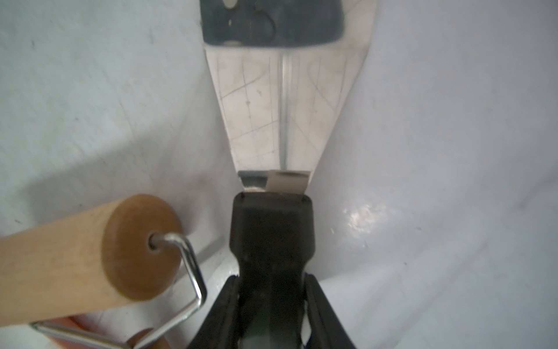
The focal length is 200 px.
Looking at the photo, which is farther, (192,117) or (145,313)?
(145,313)

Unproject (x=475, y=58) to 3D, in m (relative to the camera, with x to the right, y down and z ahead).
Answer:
(0.072, -0.038, 0.069)

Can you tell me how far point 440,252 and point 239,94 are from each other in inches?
4.20

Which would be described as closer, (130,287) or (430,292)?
(130,287)

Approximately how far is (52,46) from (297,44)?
10.7cm

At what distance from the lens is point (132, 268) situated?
0.069m

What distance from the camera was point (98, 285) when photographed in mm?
64

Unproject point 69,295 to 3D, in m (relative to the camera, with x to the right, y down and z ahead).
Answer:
(-0.069, 0.039, 0.066)

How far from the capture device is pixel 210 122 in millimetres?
84

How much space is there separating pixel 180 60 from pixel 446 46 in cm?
10.0

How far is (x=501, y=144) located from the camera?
7.4cm

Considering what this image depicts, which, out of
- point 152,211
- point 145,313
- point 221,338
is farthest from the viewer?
point 145,313

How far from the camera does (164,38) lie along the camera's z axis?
79 millimetres

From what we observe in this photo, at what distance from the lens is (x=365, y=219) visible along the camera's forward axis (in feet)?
0.288

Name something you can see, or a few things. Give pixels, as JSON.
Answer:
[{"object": "scraper", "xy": [281, 121]}]

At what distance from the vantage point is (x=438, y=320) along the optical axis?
9.6 cm

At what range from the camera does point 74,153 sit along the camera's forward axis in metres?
0.096

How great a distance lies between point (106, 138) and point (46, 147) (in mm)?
34
